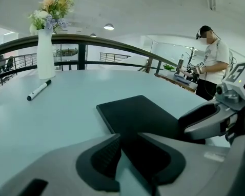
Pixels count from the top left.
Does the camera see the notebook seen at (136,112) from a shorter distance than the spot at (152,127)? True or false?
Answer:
False
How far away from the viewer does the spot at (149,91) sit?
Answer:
Roughly 34.6 centimeters.
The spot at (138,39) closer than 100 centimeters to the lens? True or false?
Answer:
False
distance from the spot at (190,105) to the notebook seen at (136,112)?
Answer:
About 30.8 centimeters, straight-line.
